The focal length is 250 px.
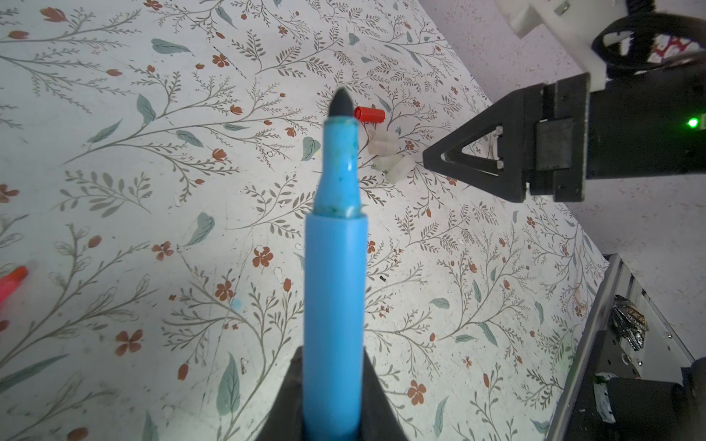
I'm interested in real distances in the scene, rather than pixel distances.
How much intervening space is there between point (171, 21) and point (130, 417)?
1.047ft

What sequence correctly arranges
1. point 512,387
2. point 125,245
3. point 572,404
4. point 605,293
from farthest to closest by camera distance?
point 605,293 → point 572,404 → point 512,387 → point 125,245

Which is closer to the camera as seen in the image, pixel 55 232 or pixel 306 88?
pixel 55 232

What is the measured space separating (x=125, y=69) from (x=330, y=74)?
0.708 ft

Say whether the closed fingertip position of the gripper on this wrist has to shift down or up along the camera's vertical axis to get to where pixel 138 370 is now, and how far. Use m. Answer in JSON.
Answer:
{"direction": "down", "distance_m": 0.034}

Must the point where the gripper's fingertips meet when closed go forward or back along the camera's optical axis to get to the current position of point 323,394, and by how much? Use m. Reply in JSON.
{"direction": "back", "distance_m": 0.037}

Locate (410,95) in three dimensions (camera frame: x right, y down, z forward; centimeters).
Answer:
(12.2, -17.9, 38.5)

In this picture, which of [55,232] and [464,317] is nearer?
[55,232]

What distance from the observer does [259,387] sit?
0.168 m

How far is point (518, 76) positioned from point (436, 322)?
52.3 centimetres

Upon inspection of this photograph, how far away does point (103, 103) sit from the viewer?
196 mm

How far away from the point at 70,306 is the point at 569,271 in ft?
1.877

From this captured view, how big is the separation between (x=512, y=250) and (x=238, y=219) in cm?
35.7

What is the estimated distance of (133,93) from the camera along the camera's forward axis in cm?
20.9

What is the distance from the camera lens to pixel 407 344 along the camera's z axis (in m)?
0.224

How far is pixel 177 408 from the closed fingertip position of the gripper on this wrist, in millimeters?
120

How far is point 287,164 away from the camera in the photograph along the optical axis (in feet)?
0.803

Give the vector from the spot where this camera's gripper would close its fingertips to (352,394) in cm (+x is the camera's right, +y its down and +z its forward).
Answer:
(0.5, -1.2, -3.6)

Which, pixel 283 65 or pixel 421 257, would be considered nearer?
pixel 421 257

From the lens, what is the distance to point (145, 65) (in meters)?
0.222

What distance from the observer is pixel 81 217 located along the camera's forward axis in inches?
6.42

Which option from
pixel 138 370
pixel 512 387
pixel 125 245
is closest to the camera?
pixel 138 370

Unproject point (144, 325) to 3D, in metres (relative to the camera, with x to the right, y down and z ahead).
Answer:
(-0.118, 0.063, 0.156)

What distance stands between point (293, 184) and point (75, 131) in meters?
0.163

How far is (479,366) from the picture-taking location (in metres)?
0.248

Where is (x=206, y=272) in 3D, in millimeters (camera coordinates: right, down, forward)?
(-92, 37, 181)

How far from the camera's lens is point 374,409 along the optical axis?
0.062 m
